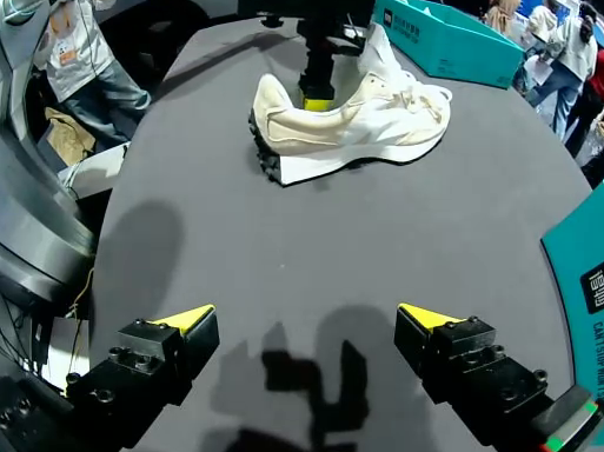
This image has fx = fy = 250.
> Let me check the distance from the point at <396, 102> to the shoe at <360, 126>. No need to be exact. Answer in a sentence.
In the real scene, the point at <396, 102> and the shoe at <360, 126> are separated by 2 inches, point to point.
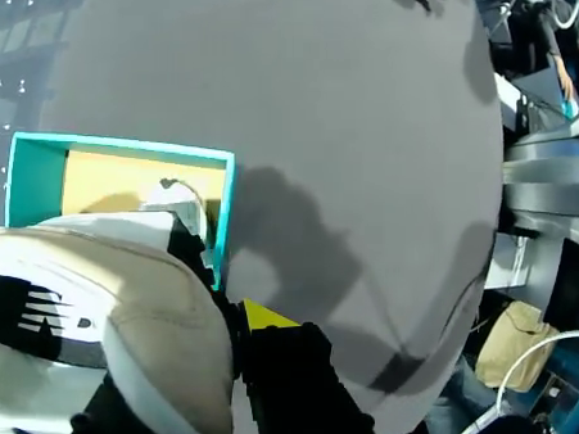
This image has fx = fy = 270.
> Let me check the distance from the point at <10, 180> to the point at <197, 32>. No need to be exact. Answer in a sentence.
In the real scene, the point at <10, 180> and the point at <197, 32> are separated by 15 inches, point to point.
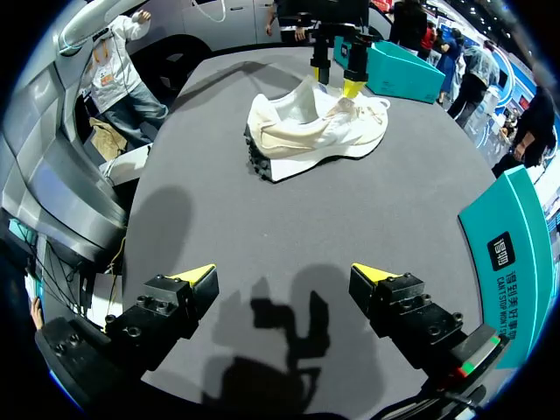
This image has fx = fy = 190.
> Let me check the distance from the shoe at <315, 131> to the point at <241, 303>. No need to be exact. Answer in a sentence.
In the real scene, the shoe at <315, 131> and the point at <241, 303> are separated by 9 inches, point to point.
